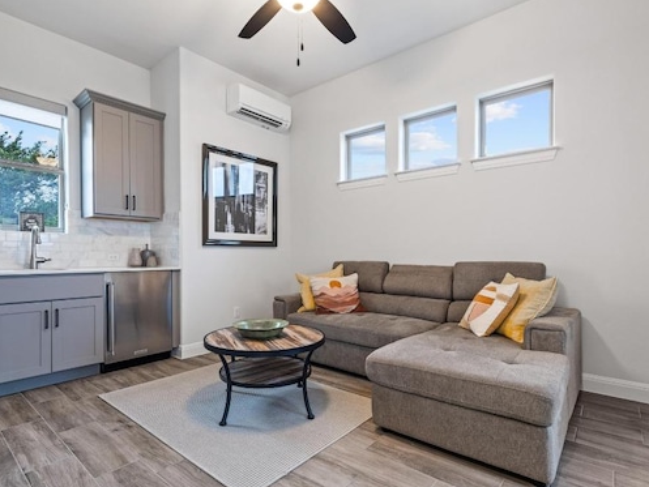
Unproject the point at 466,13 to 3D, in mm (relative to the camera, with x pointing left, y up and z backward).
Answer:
(-1220, 1984, -3329)

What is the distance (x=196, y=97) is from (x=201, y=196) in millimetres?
1032

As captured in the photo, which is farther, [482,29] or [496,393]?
[482,29]

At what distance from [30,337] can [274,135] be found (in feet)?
10.9

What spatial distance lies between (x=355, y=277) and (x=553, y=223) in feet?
5.68

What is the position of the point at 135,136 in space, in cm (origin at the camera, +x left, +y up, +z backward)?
(190, 107, -364)

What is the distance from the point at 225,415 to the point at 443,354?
1326 mm

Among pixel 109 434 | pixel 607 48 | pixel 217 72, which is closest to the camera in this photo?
pixel 109 434

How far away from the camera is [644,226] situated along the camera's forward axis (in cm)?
269

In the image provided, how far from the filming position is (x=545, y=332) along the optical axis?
7.33 feet

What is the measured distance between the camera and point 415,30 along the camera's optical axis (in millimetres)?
3543

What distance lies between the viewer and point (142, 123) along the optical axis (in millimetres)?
3700

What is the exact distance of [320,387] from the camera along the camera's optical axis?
2.82 m

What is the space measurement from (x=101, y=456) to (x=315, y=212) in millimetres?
3297

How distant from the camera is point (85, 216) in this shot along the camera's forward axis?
3.45 metres

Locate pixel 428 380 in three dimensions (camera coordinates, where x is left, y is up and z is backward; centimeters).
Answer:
(-53, -71, -193)

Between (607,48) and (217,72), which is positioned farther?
(217,72)

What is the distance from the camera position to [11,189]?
3133 millimetres

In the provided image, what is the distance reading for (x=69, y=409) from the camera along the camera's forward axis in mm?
2376

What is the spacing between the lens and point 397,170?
391cm

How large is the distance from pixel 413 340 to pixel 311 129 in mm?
3116

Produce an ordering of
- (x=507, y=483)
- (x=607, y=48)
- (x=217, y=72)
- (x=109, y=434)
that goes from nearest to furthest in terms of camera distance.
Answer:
(x=507, y=483) < (x=109, y=434) < (x=607, y=48) < (x=217, y=72)
